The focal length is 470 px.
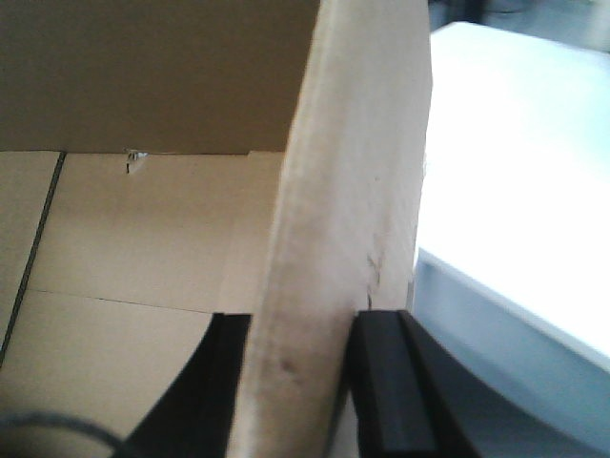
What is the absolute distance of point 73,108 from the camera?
339 millimetres

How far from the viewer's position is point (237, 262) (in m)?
0.349

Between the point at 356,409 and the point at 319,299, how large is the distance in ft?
0.086

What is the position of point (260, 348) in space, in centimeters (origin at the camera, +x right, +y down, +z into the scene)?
(-0.7, 2.1, 7.2)

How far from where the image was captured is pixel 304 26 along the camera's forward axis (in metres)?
0.232

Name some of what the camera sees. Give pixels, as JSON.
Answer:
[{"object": "white table", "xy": [515, 142]}]

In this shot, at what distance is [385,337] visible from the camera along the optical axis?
94 millimetres

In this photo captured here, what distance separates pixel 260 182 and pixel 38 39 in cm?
16.9

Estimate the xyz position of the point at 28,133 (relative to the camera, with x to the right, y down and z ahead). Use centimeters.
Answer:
(-22.4, -6.5, 38.7)

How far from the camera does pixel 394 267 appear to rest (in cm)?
18.1

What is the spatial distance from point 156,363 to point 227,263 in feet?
0.278

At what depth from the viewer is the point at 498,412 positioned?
0.070 metres

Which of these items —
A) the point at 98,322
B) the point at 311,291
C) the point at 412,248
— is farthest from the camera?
the point at 98,322

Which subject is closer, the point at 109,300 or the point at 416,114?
the point at 416,114

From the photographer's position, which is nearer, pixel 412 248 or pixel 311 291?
pixel 311 291

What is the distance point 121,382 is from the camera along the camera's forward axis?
13.43 inches

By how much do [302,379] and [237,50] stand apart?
211 mm

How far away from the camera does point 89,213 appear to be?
39.8 centimetres
